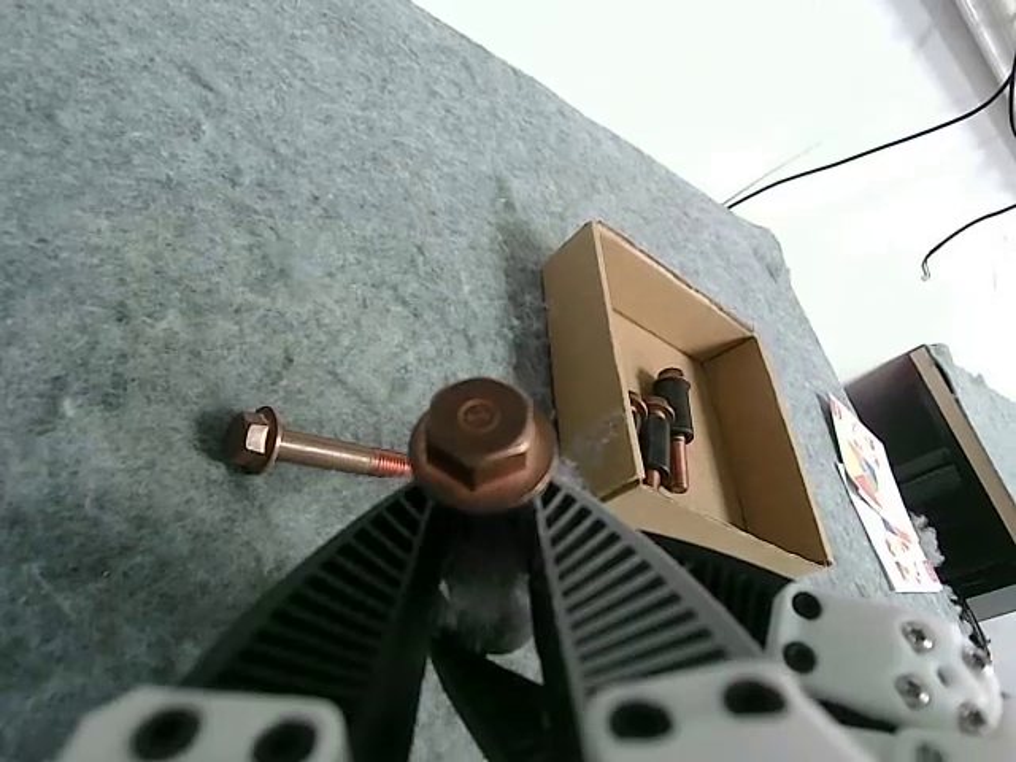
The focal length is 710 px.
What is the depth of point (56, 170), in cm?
21.3
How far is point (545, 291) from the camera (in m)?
0.369
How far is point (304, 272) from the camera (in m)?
0.261
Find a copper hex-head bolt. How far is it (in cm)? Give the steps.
Location: (481, 445)
Opposite edges: (422, 417), (549, 480)
Apparent size = sqrt((549 - 422)^2 + (480 - 417)^2) = 142 px
Real size ≈ 2.2 cm
Distance = focal length * real size / apparent size = 710 * 2.2 / 142 = 11.0 cm
